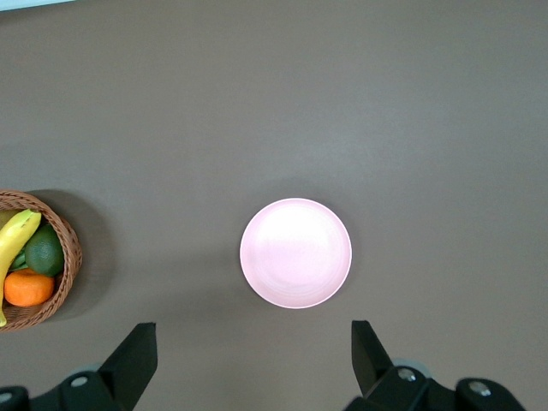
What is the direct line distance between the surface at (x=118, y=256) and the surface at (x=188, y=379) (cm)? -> Estimated: 27.1 cm.
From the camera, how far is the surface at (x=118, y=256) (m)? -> Around 0.624 m.
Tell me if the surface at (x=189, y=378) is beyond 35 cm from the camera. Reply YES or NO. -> YES
